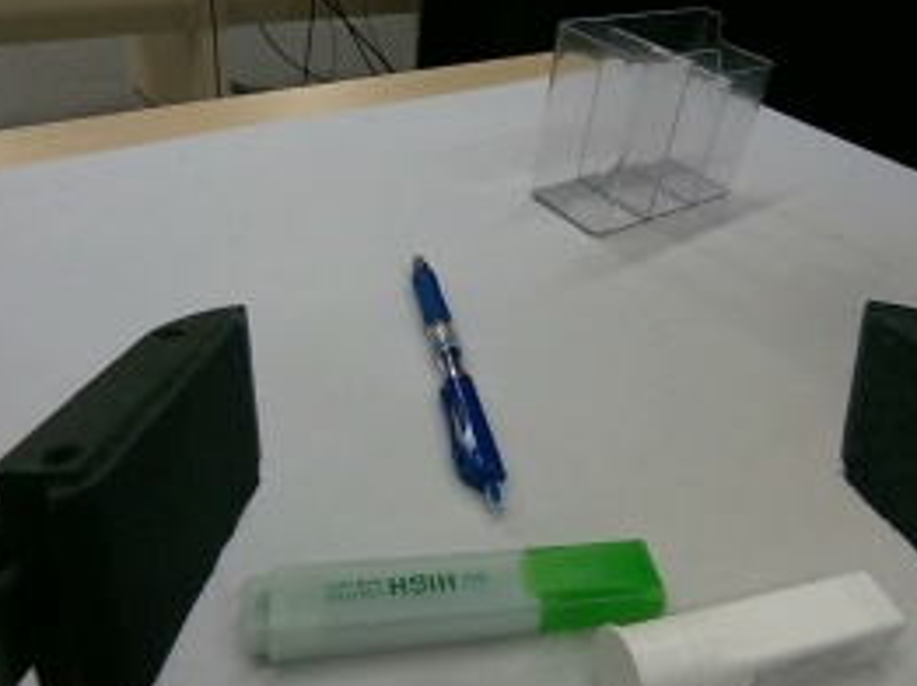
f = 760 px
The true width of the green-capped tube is 2 centimetres.
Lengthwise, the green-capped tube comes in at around 12 centimetres.
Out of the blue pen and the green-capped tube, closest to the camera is the green-capped tube.
